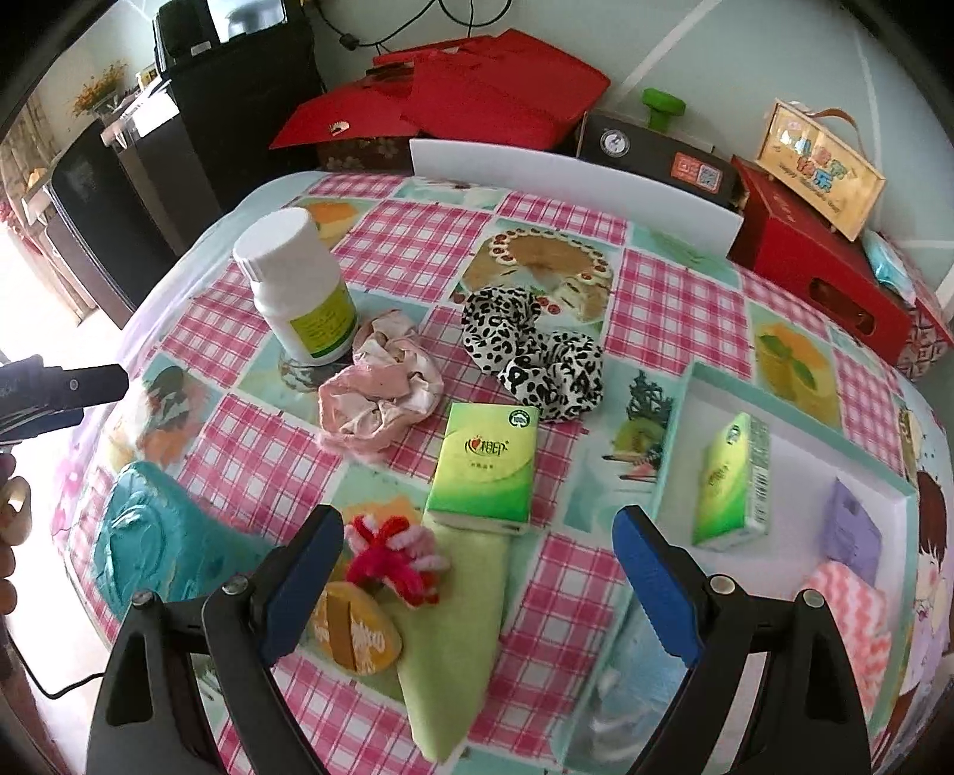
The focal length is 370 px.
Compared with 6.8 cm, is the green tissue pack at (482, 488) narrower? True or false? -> true
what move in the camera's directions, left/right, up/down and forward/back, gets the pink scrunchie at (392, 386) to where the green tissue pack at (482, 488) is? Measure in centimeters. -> right: 4.8 cm, down: 4.8 cm, back: 3.5 cm
